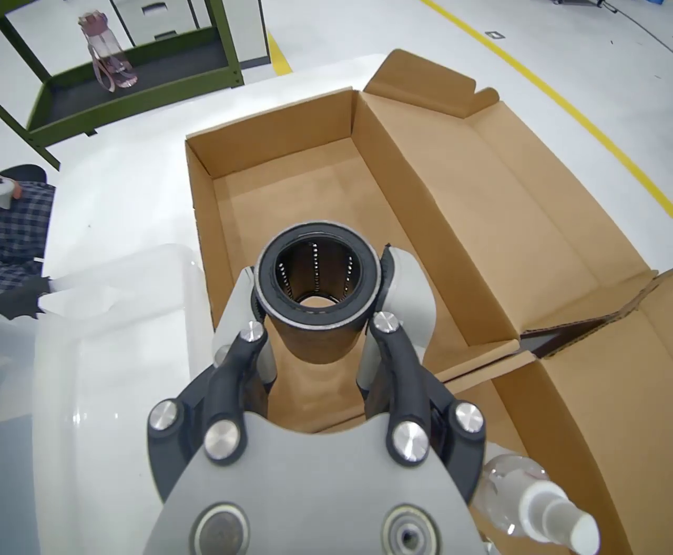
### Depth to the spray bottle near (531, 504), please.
Roughly 9.7 centimeters.

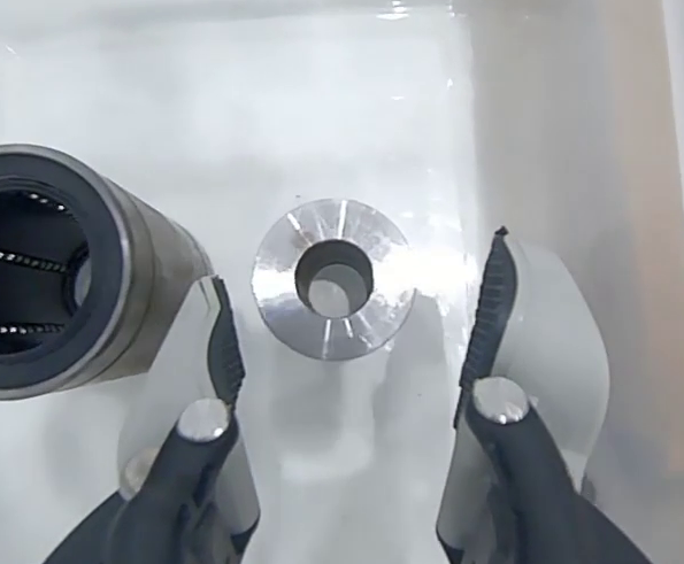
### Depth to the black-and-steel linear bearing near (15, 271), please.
Roughly 14.3 centimeters.

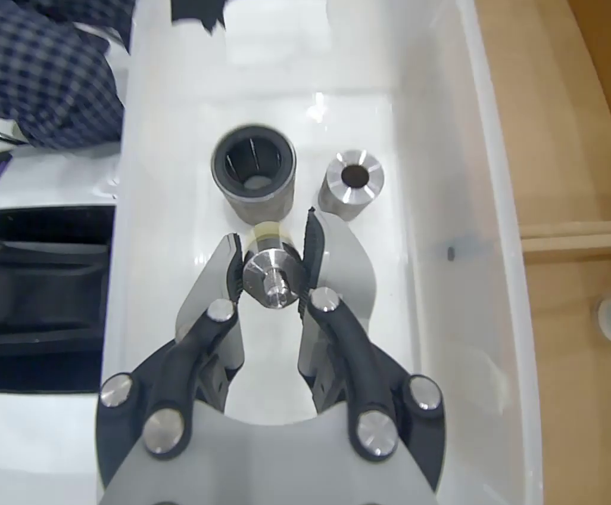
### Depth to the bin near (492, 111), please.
Roughly 14.6 centimeters.

